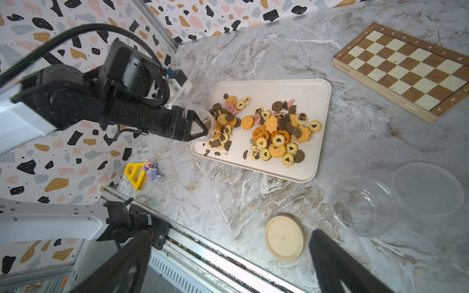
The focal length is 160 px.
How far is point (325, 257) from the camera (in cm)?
8.2
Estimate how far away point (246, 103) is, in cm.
52.3
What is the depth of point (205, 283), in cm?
39.8
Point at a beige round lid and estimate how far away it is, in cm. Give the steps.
Position in the image: (284, 235)
Endpoints: (265, 243), (303, 233)
Size in the image = √((303 - 265)² + (243 - 233)²) = 39 px
Actual size ≈ 8.2 cm
Depth = focal length × actual size / size in the image = 160 × 8.2 / 39 = 33.6 cm
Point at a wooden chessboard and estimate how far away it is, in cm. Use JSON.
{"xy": [414, 71], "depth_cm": 33.6}
